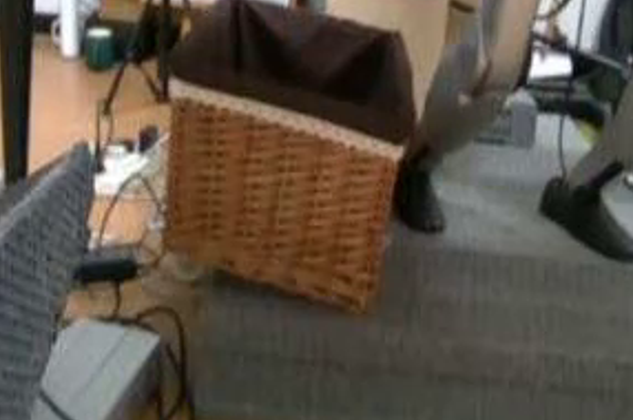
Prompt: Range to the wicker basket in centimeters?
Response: 94.0 centimeters

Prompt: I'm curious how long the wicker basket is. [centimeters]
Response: 29.0 centimeters

